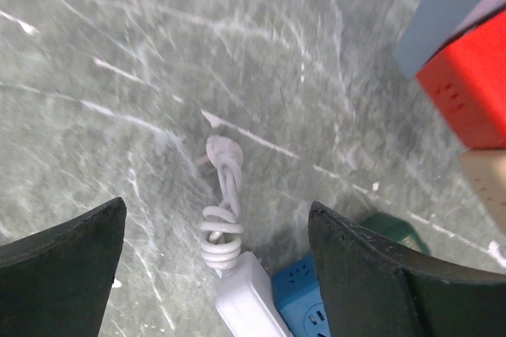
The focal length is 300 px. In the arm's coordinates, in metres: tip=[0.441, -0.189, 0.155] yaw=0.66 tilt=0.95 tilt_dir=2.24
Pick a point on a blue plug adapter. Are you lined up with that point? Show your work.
Blue plug adapter: at (295, 284)
Where the gripper would land if it went straight down: (224, 200)
Gap right in the image ≈ 0.056 m
Gap up in the image ≈ -0.064 m
Image right, in the arm's axes = (cos(yaw), sin(yaw)) = (cos(0.66), sin(0.66)) = (0.790, 0.613)
Image up, in the arm's axes = (-sin(yaw), cos(yaw)) = (-0.613, 0.790)
Move = gap right × image right + gap up × image up = 0.056 × (0.790, 0.613) + (-0.064) × (-0.613, 0.790) = (0.083, -0.016) m
Goal = tip + move = (0.441, -0.189) + (0.083, -0.016) = (0.524, -0.205) m
Distance to move = √(0.083² + (-0.016)²) = 0.085 m
Lined up (within 0.02 m)? 0.085 ≥ 0.02, so no
